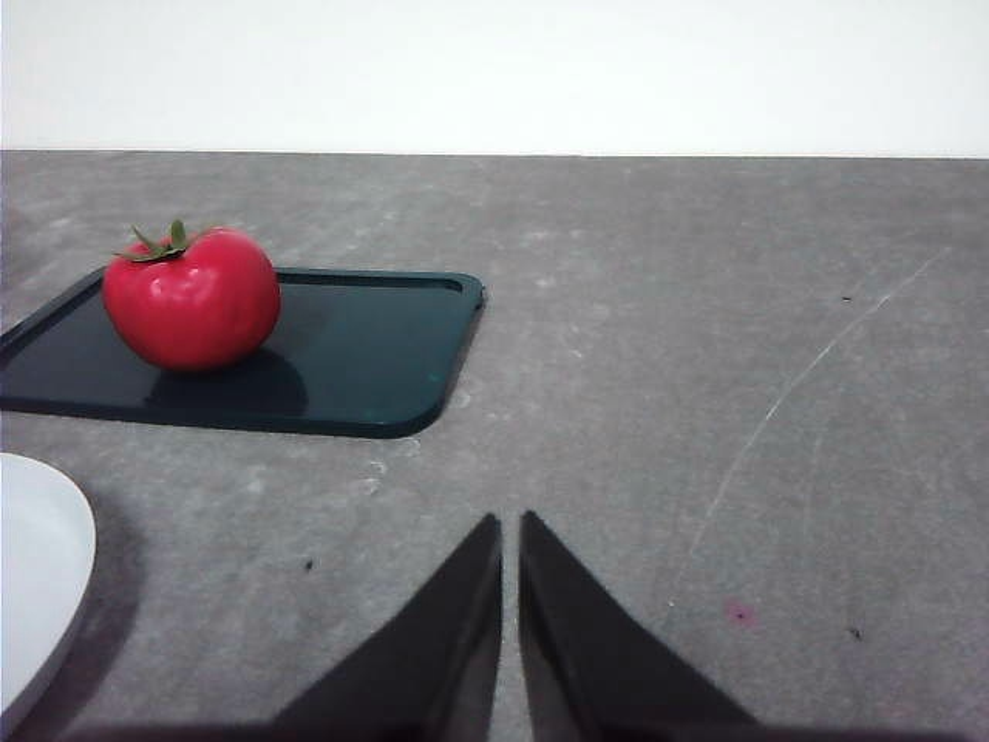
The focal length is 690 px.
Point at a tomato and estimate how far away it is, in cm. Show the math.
Pixel: (193, 302)
Endpoints: (191, 237), (191, 370)
Size in the image = 370 − 237 = 133 px
Real size ≈ 6.9 cm
Distance from the camera = focal length × real size / size in the image = 690 × 6.9 / 133 = 35.8 cm
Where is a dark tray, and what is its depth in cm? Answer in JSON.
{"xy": [362, 354], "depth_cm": 38.9}
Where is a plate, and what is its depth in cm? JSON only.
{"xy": [50, 529], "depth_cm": 27.9}
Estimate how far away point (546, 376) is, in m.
0.372
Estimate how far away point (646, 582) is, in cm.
25.7
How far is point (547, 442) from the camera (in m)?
0.326
